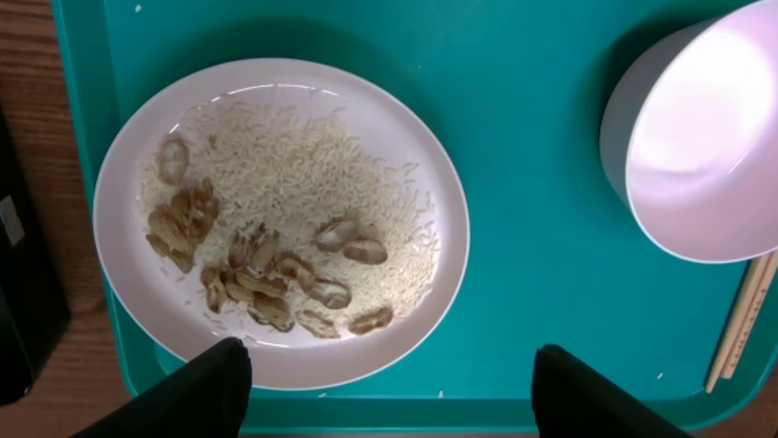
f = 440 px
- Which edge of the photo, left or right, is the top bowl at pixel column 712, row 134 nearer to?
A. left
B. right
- B
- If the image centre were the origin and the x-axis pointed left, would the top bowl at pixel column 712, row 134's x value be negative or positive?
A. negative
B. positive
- A
